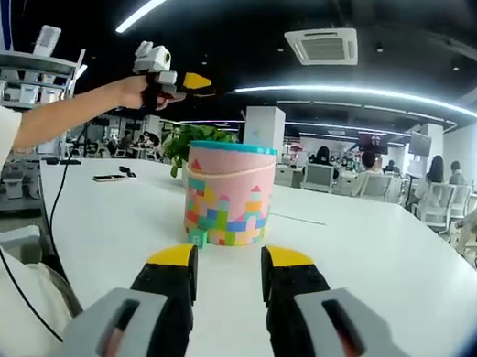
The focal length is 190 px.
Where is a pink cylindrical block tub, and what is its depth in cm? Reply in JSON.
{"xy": [230, 175], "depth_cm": 35.1}
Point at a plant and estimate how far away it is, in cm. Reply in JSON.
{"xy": [177, 146], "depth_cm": 83.7}
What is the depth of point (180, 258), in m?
0.086
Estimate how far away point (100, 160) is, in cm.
148.7
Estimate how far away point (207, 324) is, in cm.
15.2
